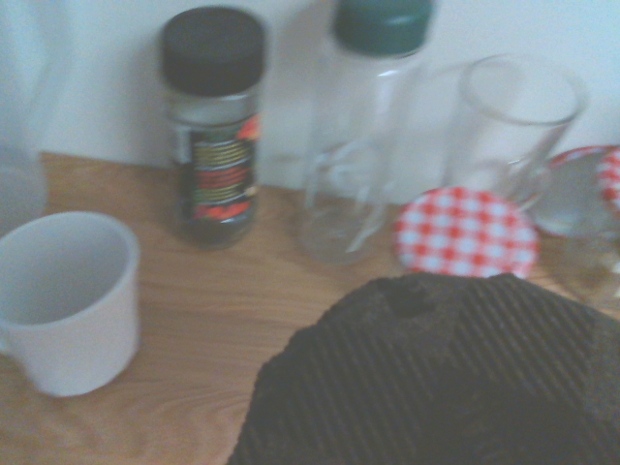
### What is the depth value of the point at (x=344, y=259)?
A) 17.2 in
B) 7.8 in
A

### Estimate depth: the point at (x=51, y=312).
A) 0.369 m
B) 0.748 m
A

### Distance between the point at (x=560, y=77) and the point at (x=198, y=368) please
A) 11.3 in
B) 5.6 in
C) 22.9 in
A

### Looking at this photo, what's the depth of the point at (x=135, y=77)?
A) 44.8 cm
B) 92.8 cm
A

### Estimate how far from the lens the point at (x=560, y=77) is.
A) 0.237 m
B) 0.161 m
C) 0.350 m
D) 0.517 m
C

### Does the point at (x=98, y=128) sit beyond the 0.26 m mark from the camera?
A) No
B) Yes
B

